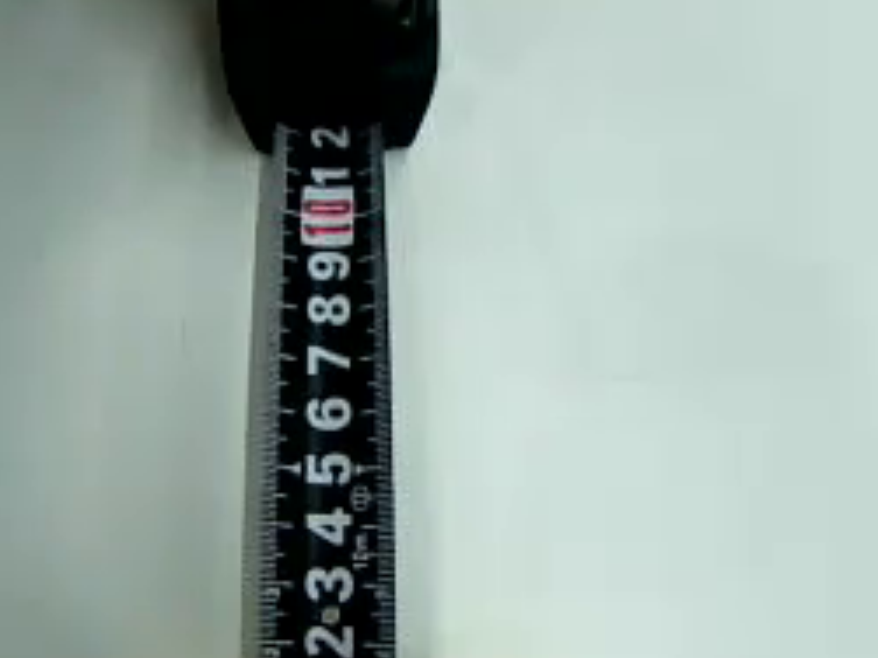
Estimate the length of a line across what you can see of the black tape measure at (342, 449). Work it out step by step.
Real size ≈ 2.3 cm
Endpoints: (257, 449), (390, 449)
Apparent size = 390 - 257 = 133 px
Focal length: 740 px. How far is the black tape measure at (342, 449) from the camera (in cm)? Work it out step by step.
Distance from the camera = focal length * real size / apparent size = 740 * 2.3 / 133 = 12.8 cm
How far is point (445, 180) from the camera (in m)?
0.16
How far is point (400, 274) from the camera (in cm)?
15.2
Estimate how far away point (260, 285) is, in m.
0.15
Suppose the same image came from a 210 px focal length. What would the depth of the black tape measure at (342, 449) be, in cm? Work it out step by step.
Distance from the camera = focal length * real size / apparent size = 210 * 2.3 / 133 = 3.6 cm
